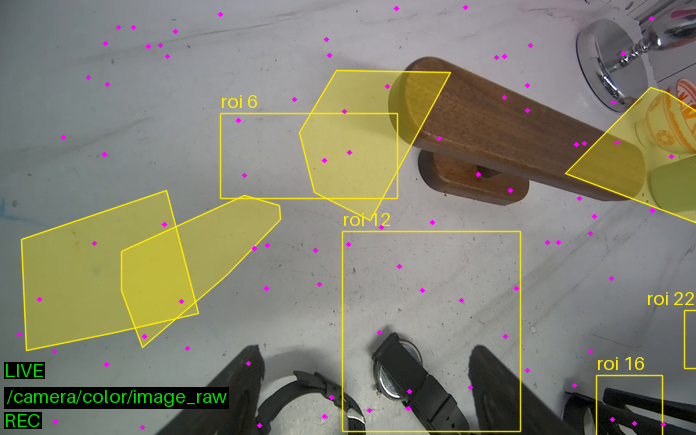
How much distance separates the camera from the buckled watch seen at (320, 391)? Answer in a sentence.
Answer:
The range from the camera to the buckled watch seen at (320, 391) is 15.2 cm.
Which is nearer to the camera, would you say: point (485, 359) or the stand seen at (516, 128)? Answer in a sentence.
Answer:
Of point (485, 359) and the stand seen at (516, 128), the shallower in depth is point (485, 359).
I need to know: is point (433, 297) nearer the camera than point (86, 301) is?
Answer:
No.
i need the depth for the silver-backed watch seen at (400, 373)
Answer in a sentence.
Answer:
Along the camera's viewing axis, the silver-backed watch seen at (400, 373) is 17.5 cm out.
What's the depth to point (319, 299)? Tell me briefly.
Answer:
The distance from the camera to point (319, 299) is 18.1 cm.
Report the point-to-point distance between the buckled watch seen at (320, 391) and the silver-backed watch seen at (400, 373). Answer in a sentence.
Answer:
Measured in 3D, the distance from the buckled watch seen at (320, 391) to the silver-backed watch seen at (400, 373) is 5.8 cm.
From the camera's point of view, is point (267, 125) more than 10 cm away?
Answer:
Yes.
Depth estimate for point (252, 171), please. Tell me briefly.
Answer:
From the lens, point (252, 171) is about 17.9 cm away.
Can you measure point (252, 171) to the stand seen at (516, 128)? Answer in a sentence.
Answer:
A string stretched from point (252, 171) to the stand seen at (516, 128) would measure 18.6 cm.
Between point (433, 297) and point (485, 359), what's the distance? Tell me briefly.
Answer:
The estimated distance from point (485, 359) to point (433, 297) is 13.6 cm.
